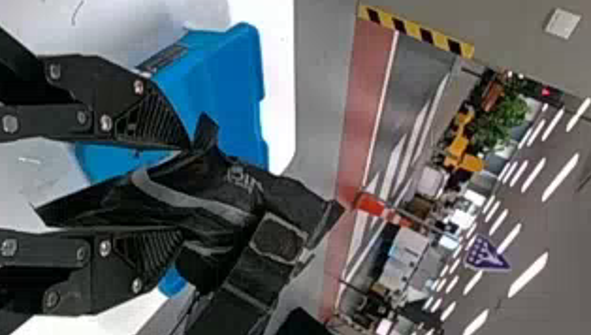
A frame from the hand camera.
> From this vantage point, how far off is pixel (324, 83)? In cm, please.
292.2 cm
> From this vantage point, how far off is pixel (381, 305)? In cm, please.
848.7 cm
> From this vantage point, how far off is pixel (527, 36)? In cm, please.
216.5 cm
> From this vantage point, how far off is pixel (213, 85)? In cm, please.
53.7 cm
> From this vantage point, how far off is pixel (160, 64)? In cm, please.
41.8 cm
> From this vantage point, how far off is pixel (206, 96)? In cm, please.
55.1 cm
